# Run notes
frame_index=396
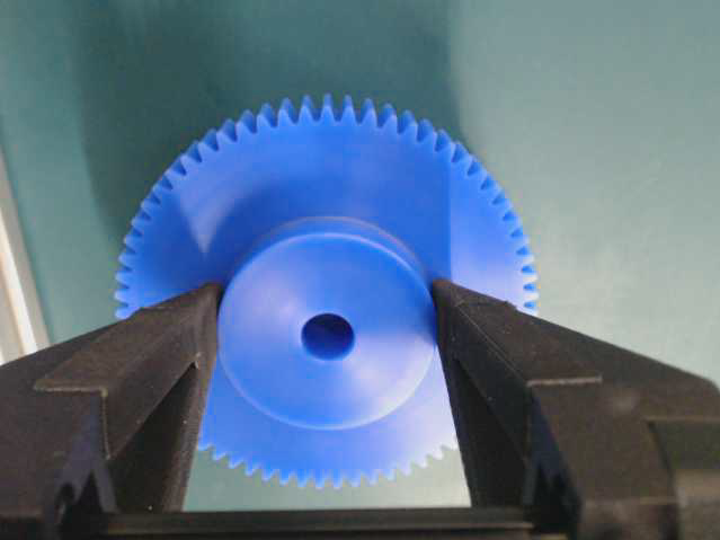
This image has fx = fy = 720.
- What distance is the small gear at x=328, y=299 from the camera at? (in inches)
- 6.3 inches
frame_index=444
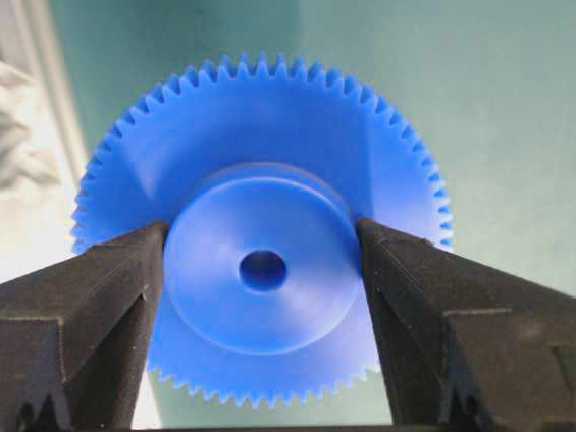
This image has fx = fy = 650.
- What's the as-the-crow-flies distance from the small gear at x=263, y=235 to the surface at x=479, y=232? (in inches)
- 6.6 inches
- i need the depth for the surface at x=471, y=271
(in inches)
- 4.5 inches
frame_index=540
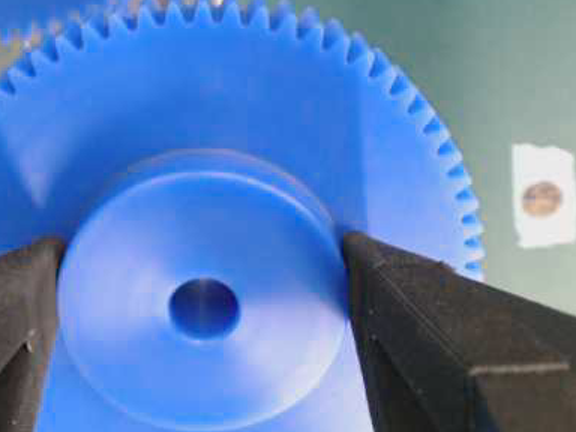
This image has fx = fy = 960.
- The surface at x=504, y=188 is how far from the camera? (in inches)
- 11.3 inches
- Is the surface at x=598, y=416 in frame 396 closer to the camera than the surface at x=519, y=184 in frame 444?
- yes
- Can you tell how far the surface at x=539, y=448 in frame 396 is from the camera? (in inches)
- 3.7 inches
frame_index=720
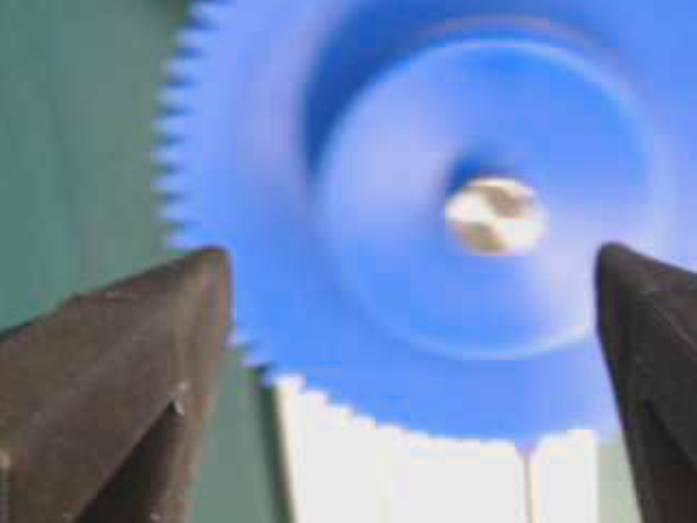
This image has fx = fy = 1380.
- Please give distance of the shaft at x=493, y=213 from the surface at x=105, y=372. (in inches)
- 3.4 inches
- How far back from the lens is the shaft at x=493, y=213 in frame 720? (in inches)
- 7.9 inches
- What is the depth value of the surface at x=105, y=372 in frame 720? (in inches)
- 5.0 inches
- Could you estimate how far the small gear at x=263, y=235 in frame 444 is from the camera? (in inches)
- 6.1 inches
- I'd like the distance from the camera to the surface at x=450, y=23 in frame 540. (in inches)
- 10.5 inches
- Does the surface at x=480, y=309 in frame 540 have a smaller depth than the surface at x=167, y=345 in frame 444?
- yes
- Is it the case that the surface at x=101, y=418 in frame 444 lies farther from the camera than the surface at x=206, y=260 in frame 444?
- no
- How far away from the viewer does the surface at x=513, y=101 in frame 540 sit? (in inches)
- 10.9 inches
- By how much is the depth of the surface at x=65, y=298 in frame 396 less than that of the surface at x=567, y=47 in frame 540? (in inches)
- 2.4 inches
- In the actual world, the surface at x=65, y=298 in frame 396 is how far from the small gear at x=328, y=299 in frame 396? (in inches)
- 3.7 inches
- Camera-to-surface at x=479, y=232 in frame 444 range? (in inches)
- 11.6 inches
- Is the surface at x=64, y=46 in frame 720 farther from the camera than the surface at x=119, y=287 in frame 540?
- yes
